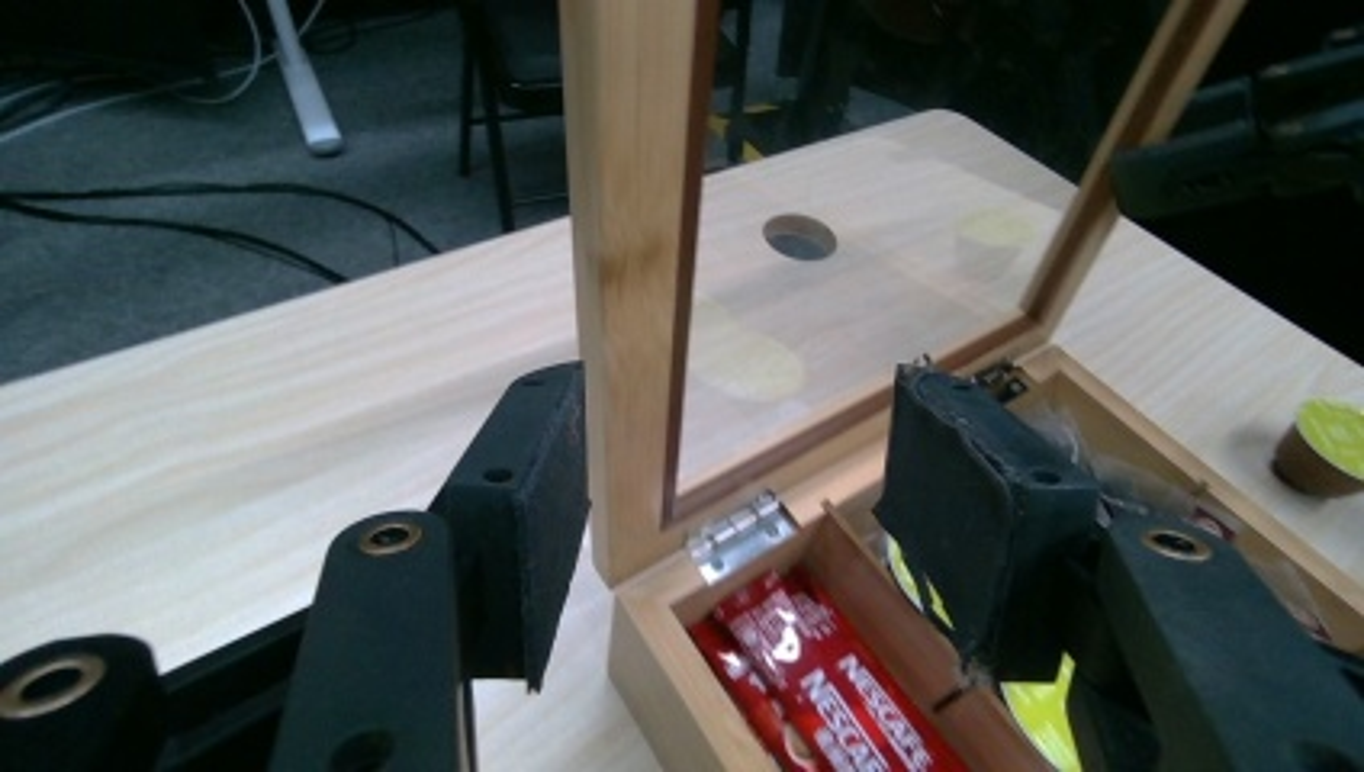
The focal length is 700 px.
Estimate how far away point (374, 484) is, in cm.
31.2
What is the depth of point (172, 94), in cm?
158.4
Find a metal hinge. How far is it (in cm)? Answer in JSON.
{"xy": [731, 538], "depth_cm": 23.2}
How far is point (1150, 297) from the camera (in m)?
0.47
